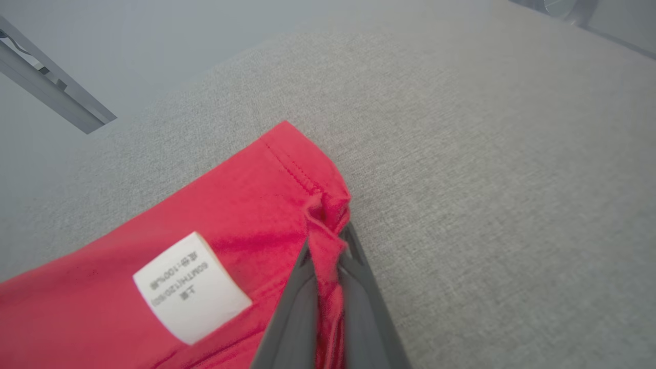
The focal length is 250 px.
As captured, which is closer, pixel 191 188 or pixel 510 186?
pixel 510 186

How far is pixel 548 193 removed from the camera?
105 millimetres

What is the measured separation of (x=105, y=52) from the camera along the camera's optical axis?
42.8 centimetres

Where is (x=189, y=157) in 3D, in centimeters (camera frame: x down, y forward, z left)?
(-3.2, 17.2, 9.4)

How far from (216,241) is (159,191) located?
0.072m

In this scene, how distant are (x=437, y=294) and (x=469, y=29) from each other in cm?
18.9

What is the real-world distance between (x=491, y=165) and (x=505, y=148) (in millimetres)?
13

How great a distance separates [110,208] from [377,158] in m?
0.178

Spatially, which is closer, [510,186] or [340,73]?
[510,186]

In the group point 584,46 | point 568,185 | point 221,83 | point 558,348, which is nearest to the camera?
point 558,348

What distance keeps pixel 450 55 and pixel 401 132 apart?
0.252ft

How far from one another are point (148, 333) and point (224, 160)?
0.100 m

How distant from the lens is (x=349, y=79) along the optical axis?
176 mm

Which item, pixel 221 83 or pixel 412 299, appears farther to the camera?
pixel 221 83

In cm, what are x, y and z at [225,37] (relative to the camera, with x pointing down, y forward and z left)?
(-31.4, 46.9, 19.1)

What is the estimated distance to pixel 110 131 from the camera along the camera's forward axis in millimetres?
242

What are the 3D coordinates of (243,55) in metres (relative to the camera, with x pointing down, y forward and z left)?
(-0.144, 0.244, 0.081)

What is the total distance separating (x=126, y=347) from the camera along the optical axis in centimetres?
10.8

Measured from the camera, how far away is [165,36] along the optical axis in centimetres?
44.1

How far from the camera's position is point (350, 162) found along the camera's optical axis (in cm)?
13.6

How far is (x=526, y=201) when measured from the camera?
105 millimetres

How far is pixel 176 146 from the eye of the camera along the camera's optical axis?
0.605ft

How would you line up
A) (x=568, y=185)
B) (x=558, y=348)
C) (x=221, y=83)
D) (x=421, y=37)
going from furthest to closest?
(x=221, y=83)
(x=421, y=37)
(x=568, y=185)
(x=558, y=348)
